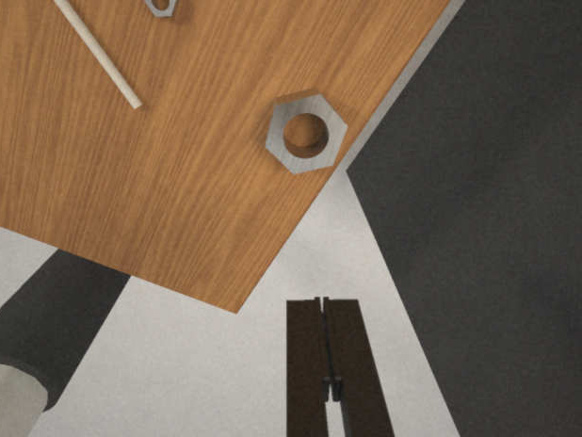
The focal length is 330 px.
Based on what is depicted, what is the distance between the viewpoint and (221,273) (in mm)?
246

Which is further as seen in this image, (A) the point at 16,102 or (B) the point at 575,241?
(B) the point at 575,241

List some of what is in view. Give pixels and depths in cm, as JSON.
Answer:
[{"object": "nut", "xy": [313, 152], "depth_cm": 18.6}]

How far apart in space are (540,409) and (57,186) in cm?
38.9

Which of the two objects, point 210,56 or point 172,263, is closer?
point 210,56

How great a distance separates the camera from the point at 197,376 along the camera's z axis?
1.28 metres

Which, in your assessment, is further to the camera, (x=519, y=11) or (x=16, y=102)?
(x=519, y=11)

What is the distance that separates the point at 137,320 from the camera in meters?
1.12

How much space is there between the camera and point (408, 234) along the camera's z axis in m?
0.51

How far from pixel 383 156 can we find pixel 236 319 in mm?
744

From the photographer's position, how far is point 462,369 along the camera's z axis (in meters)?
0.34

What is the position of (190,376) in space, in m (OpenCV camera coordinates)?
(-0.390, 0.612, 1.279)

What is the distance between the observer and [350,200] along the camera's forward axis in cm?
89.9

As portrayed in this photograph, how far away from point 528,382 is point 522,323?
5.0 centimetres

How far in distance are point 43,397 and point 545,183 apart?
512 mm

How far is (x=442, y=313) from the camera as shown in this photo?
0.39 metres

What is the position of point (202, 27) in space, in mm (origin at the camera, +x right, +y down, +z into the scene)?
(-44, -95, 164)

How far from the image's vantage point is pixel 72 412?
4.558ft
